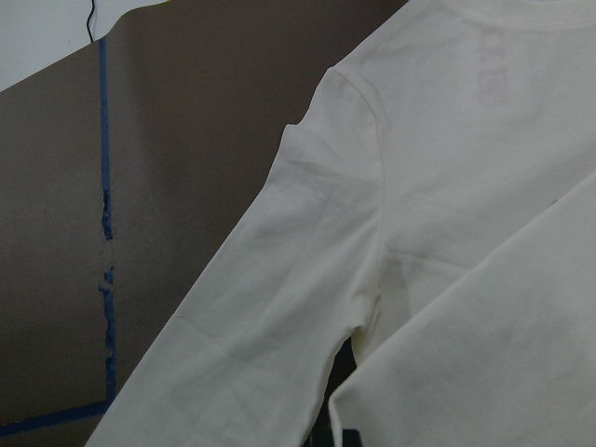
What's the z-distance of pixel (293, 329) from the camera in m? No need to be exact. Number only.
0.30

What's the distance to pixel (84, 140) from the camera position in m? No need to be exact. Number only.
0.45

How much is the distance from pixel (84, 140) to pixel (293, 329) in m? No need to be exact. Number only.
0.31

Say the depth of pixel (126, 370). Give it in m. No need to be exact. Number only.
0.35

